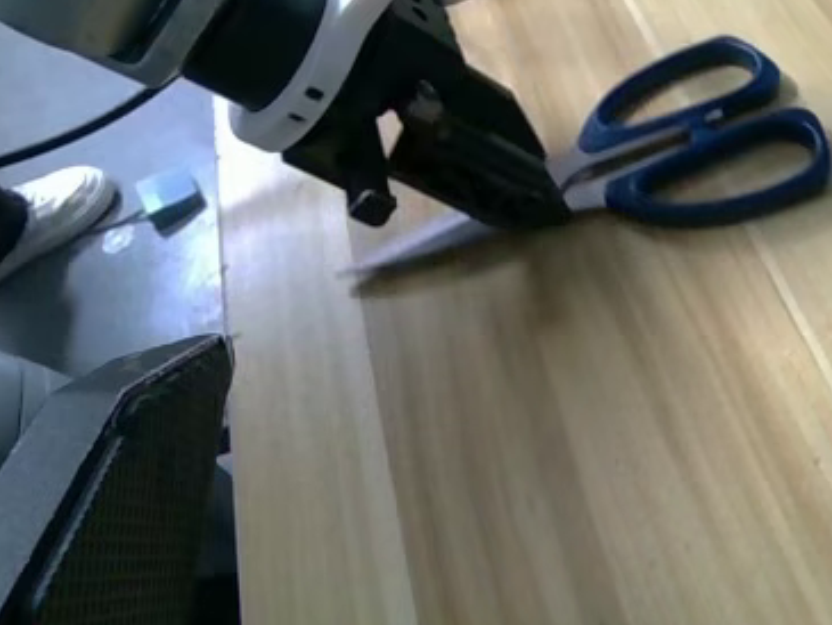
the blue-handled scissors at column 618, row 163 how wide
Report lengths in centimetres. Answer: 8.5 cm
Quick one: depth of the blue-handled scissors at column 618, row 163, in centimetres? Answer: 33.4 cm
